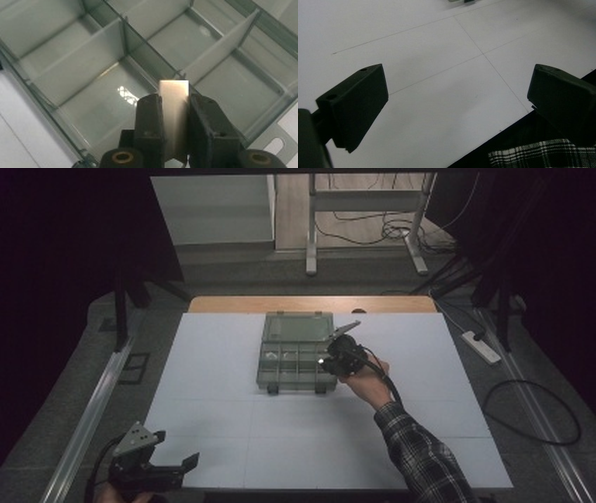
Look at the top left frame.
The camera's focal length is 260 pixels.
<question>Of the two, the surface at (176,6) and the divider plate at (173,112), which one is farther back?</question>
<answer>surface at (176,6)</answer>
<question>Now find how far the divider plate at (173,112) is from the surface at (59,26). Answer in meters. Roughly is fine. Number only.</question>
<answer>0.13</answer>
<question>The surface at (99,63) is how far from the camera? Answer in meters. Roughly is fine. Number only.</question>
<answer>0.17</answer>
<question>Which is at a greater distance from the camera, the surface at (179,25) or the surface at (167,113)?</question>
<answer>surface at (179,25)</answer>
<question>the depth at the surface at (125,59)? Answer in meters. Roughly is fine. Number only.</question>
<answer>0.19</answer>
